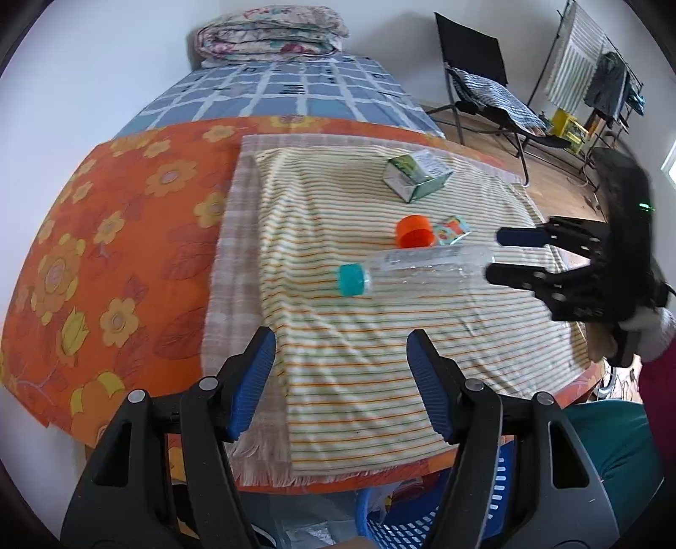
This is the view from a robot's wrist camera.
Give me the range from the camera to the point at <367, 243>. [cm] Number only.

31.6

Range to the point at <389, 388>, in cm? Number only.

22.6

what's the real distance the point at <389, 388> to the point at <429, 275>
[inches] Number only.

5.7

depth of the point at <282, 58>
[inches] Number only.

37.2

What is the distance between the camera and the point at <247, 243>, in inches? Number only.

11.6

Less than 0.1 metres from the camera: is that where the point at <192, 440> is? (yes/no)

yes

